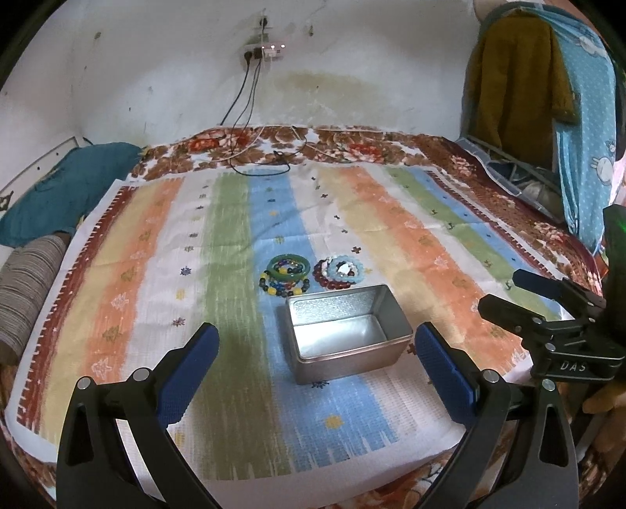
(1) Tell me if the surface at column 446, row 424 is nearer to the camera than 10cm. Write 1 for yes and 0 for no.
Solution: 0
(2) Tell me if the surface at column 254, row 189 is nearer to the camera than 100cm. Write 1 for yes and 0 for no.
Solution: 1
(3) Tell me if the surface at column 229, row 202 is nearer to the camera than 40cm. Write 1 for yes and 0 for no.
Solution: 0
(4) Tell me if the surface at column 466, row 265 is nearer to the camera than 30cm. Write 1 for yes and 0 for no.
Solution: 0
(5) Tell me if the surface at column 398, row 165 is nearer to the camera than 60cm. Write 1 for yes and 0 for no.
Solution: 0
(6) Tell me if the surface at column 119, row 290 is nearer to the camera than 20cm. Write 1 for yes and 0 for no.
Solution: 0
